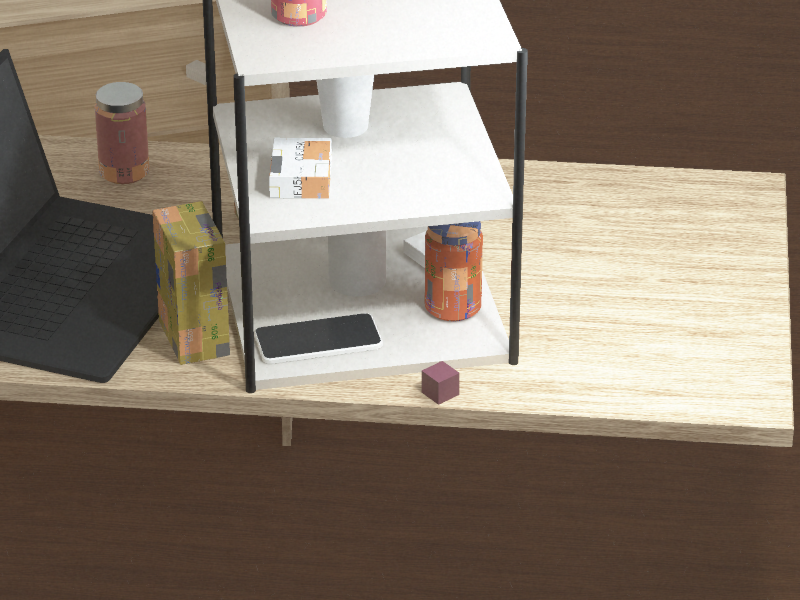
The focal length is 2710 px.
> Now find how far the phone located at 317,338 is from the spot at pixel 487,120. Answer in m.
My estimate is 2.29 metres.
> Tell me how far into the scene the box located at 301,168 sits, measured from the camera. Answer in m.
Roughly 3.16 metres.
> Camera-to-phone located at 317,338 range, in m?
I'd say 3.27 metres.
